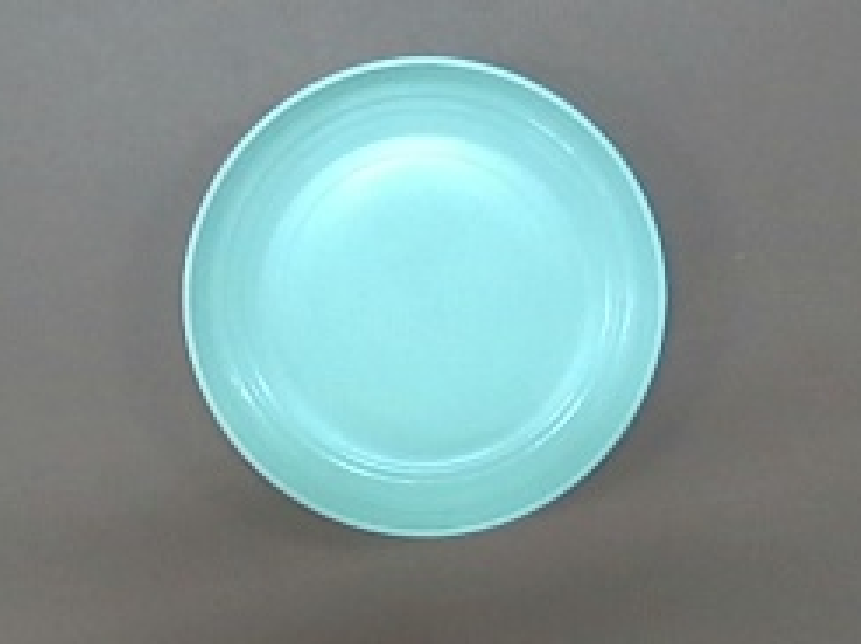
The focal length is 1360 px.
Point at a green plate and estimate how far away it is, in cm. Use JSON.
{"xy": [425, 257], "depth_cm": 57.3}
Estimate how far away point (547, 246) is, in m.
0.57
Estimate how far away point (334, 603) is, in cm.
59.9
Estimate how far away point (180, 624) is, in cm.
60.0
